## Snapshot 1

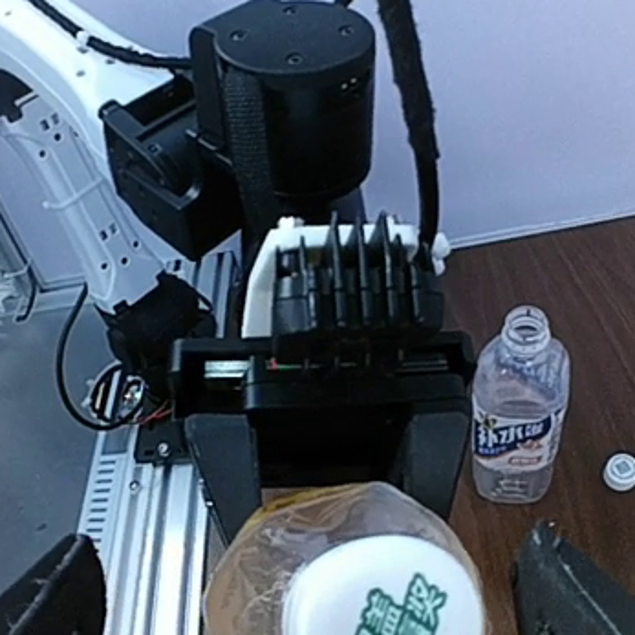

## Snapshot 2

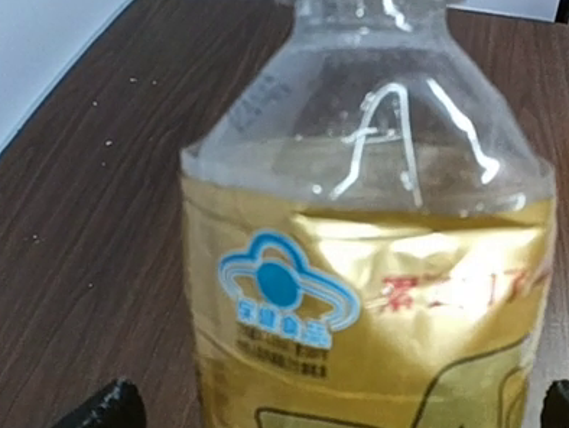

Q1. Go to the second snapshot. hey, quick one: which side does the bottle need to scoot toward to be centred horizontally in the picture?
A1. Left

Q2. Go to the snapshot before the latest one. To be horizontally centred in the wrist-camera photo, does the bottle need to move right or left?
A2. Left

